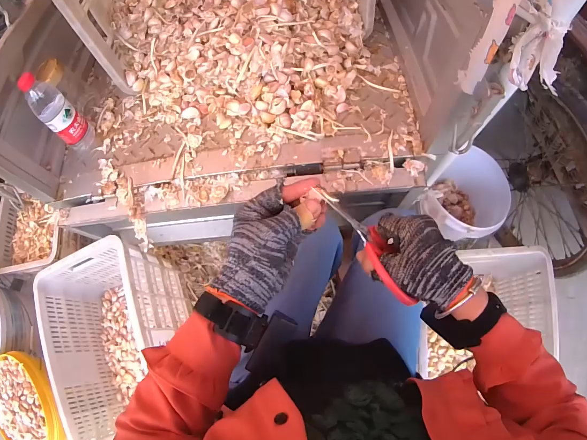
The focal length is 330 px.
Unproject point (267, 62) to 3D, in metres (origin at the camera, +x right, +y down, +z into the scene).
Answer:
(-0.046, -0.271, 0.519)

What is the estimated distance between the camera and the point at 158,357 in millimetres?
276

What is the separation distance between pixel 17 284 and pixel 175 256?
0.808 meters

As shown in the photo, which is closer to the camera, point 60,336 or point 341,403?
point 341,403

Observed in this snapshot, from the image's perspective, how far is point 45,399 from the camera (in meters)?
0.574

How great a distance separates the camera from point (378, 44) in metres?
0.606

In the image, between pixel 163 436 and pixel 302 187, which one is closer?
pixel 163 436

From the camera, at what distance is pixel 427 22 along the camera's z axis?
1.509 feet

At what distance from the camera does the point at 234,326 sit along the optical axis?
0.297m

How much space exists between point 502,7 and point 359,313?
0.432 metres

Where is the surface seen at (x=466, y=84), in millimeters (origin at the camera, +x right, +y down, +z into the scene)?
(196, -157, 318)

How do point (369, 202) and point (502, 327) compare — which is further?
point (369, 202)

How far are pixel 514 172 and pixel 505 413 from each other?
0.680 meters

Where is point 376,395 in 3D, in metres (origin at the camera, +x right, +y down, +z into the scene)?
(0.079, 0.170, 0.280)

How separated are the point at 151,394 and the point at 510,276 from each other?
96.2 cm

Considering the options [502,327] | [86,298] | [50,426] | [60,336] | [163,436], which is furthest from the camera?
[86,298]

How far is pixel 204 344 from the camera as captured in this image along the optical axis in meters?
0.281

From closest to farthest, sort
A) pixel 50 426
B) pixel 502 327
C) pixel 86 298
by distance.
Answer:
pixel 502 327 < pixel 50 426 < pixel 86 298

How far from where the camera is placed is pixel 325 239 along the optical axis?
488 mm

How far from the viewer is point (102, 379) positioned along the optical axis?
0.795 metres

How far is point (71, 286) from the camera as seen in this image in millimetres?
809

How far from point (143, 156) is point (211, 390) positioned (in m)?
0.450

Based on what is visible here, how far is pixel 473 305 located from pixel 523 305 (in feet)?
2.159
